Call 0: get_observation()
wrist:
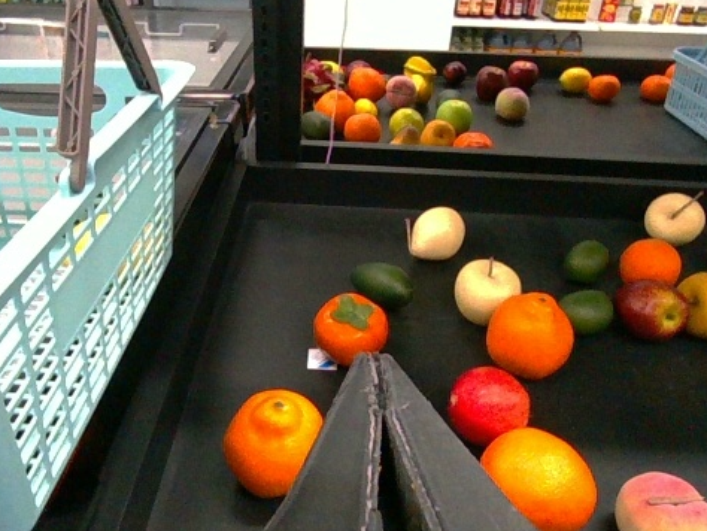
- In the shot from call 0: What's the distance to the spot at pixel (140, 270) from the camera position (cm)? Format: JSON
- {"answer_cm": 46}
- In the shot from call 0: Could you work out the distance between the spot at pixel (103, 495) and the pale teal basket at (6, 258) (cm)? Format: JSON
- {"answer_cm": 30}
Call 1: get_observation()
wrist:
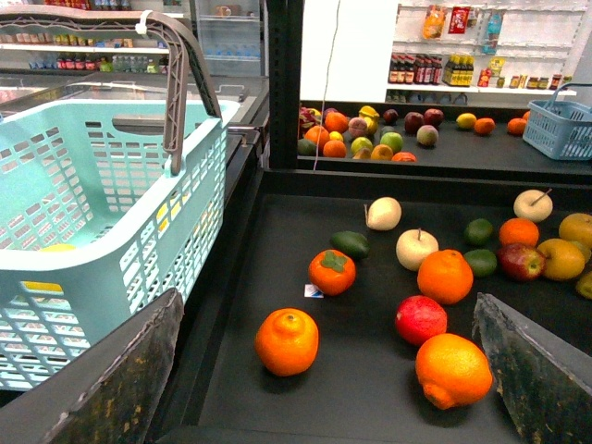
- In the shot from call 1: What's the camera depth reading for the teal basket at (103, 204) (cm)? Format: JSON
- {"answer_cm": 59}
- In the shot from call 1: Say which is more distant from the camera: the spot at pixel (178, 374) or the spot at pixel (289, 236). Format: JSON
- {"answer": "spot at pixel (289, 236)"}
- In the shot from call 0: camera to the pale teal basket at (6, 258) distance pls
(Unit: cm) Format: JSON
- {"answer_cm": 25}
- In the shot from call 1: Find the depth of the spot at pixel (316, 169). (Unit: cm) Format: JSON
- {"answer_cm": 110}
